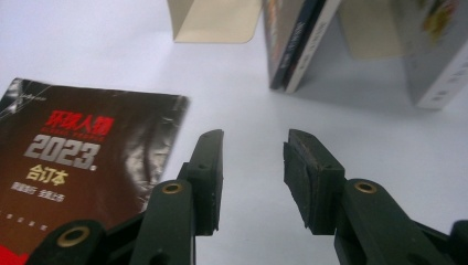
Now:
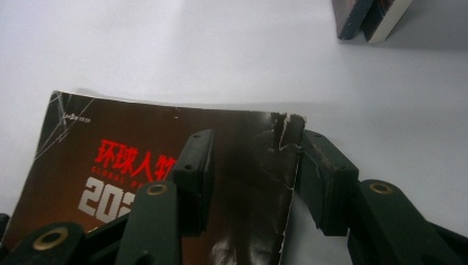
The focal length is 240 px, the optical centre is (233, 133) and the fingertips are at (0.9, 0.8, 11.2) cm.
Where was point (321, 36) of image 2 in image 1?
[260, 85]
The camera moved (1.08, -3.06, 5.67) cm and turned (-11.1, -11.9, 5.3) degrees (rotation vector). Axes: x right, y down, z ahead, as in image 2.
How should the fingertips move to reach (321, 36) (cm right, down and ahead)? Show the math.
Match in image 1: (260, 85)
Lens distortion: small, but the point shifts too little to triangulate reliably
Depth: about 12.4 cm
Right of the camera = (x - centre x) * depth / focal length = (321 - 233) * 12.4 / 240 = 4.5 cm
Down from the camera = (y - centre y) * depth / focal length = (36 - 133) * 12.4 / 240 = -5.0 cm
From the fingertips = (right, down, depth) - fingertips = (4.5, -5.0, 12.4) - (0.9, 0.8, 11.2) = (3.6, -5.8, 1.2) cm
Would the fingertips close on that exact spot? no
